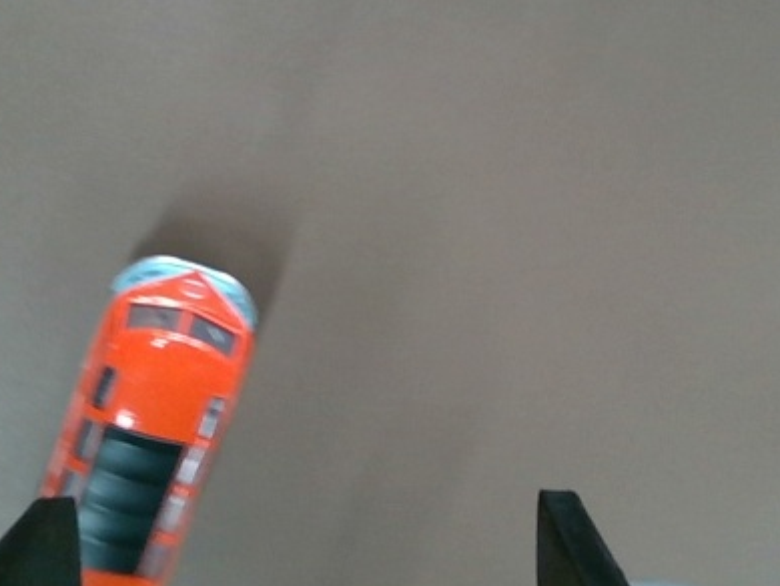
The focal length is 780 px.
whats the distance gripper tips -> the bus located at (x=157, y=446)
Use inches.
3.7 inches
